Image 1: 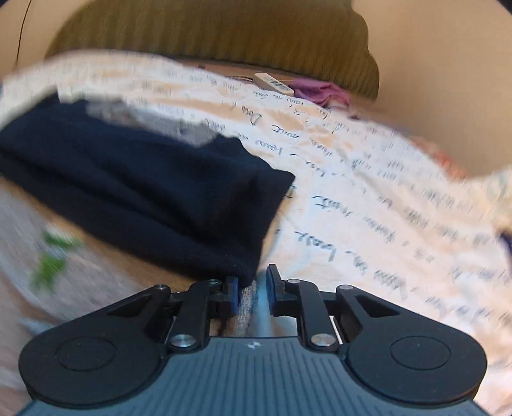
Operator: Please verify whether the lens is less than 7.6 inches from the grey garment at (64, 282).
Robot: yes
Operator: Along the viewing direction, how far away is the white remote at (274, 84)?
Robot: 28 inches
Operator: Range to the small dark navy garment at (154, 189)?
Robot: 7 inches
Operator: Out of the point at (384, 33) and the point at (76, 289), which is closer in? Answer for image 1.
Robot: the point at (76, 289)
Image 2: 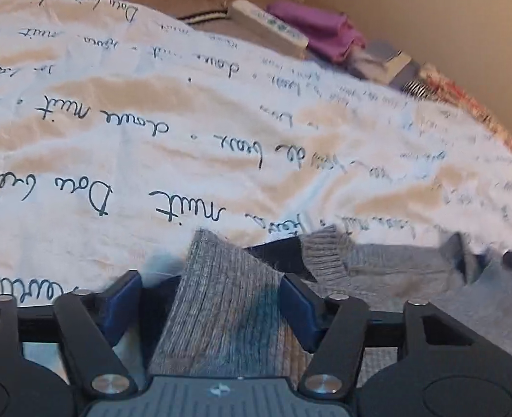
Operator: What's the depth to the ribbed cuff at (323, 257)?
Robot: 9 inches
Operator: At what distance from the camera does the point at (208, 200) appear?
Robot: 8 inches
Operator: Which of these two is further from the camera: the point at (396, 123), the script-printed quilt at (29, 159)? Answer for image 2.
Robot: the point at (396, 123)
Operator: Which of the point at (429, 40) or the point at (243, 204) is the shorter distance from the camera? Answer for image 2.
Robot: the point at (243, 204)
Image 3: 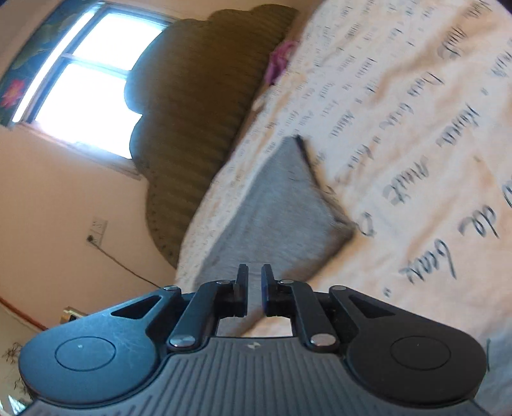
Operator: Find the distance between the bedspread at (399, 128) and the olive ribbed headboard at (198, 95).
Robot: 51 inches
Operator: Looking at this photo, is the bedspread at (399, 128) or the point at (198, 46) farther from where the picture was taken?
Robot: the point at (198, 46)
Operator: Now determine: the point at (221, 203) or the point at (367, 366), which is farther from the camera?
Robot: the point at (221, 203)
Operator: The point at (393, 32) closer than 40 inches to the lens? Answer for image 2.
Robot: no
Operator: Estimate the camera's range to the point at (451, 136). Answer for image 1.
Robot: 46 inches
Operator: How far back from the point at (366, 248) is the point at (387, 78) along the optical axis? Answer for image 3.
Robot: 1 inch
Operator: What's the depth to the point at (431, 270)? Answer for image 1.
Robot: 8 inches
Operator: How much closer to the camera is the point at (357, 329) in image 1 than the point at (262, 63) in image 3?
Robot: 51 inches
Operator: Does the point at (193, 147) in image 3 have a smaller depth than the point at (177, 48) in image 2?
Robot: no
